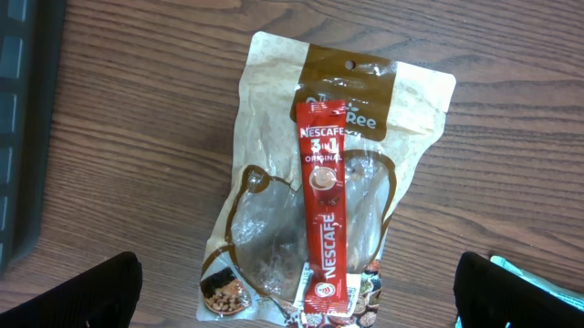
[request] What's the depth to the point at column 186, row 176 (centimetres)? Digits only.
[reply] 24.6
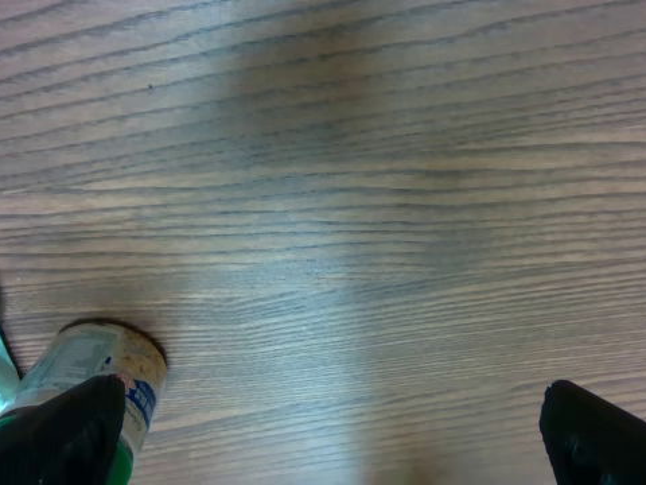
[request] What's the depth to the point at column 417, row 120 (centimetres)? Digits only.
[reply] 19.0
